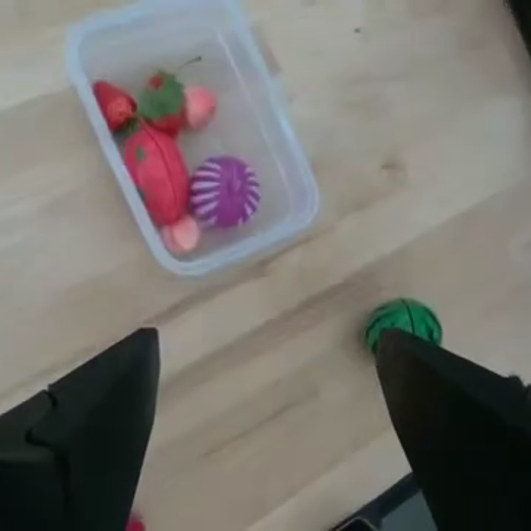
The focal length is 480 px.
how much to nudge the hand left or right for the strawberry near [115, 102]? Left 9.4 cm
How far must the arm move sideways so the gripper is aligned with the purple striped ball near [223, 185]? Left 1.6 cm
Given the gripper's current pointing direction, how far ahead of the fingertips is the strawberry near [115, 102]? Roughly 26.9 cm
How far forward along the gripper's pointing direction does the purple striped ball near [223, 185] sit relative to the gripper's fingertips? Roughly 25.6 cm
